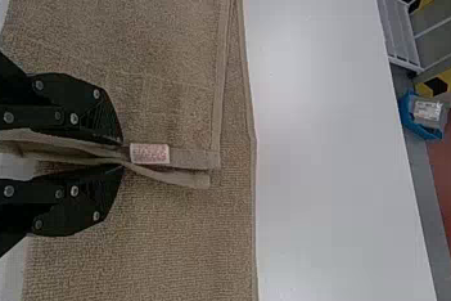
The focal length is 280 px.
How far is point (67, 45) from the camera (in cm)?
21.0
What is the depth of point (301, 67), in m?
0.32
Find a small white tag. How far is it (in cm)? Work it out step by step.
Location: (148, 153)
Endpoints: (130, 154), (168, 154)
Size in pixels = 168 - 130 = 38 px
True size ≈ 2.7 cm
Distance from the camera = focal length · true size / size in pixels = 280 · 2.7 / 38 = 19.9 cm
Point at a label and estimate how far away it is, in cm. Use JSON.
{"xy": [428, 109], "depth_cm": 168.8}
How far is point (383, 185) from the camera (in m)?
0.32
